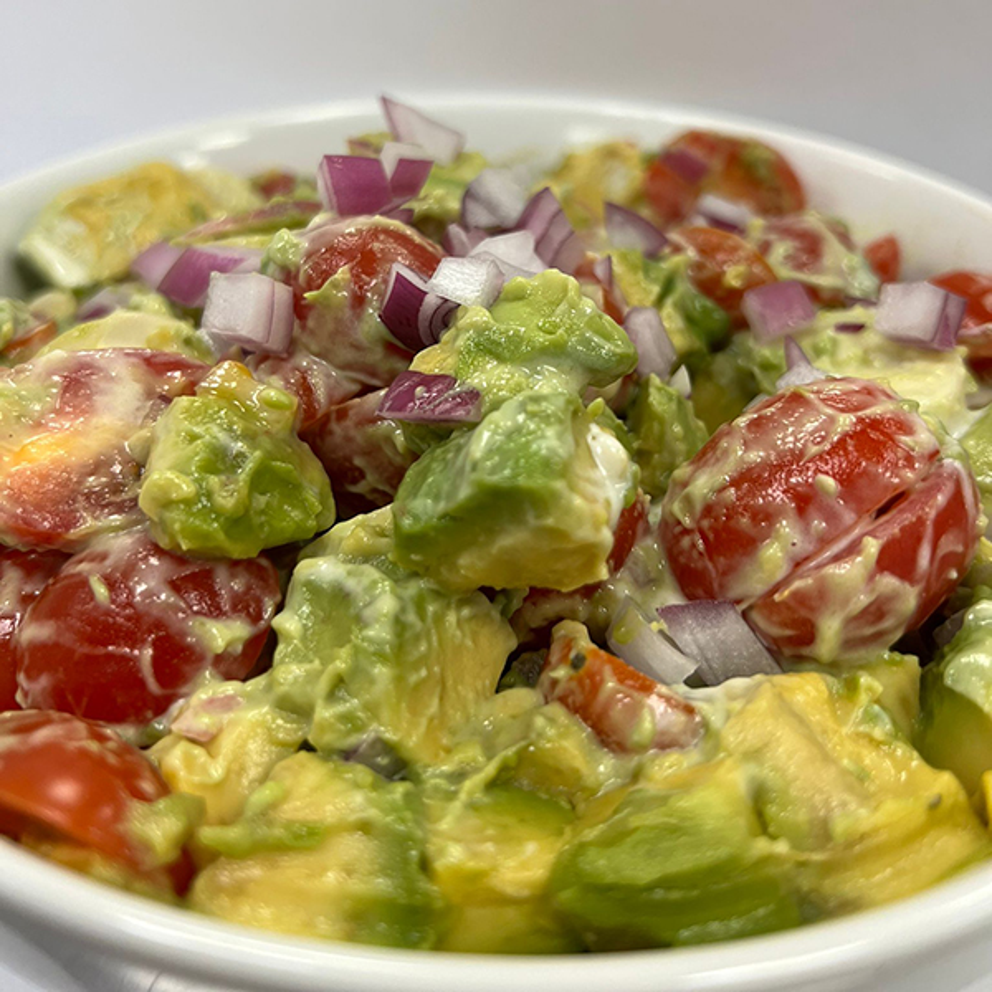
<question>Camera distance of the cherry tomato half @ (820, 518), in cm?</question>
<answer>14.2</answer>
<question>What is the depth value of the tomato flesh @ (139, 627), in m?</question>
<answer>0.139</answer>
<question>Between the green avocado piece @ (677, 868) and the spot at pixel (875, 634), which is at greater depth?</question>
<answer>spot at pixel (875, 634)</answer>
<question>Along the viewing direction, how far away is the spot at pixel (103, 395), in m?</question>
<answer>0.150</answer>
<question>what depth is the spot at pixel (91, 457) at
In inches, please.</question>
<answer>5.8</answer>
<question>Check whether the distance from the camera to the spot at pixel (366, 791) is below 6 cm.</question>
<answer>No</answer>
